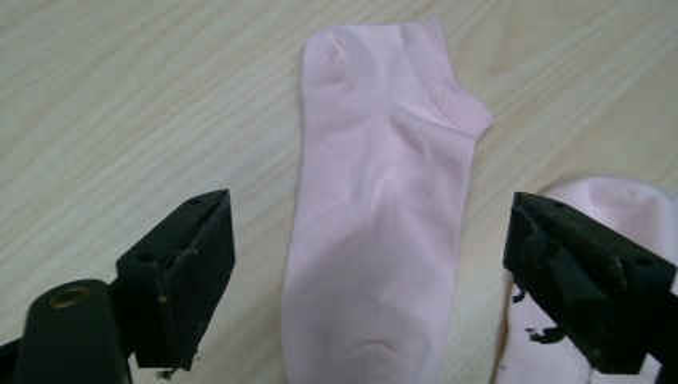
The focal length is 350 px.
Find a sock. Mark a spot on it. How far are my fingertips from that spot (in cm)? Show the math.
Where the fingertips would meet: at (368, 215), depth: about 11.4 cm
Sock: at (397, 124), depth: about 17.2 cm
Forward = object depth - fingertip depth = 17.2 - 11.4 = 5.8 cm
Right of the fingertips: about 1.9 cm
Down from the fingertips: about -4.1 cm
Straight-line distance = sqrt(forward^2 + right^2 + down^2) = sqrt(5.8^2 + 1.9^2 + (-4.1)^2) = 7.4 cm
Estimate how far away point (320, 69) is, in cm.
17.4
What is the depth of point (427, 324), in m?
0.149
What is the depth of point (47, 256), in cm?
14.6
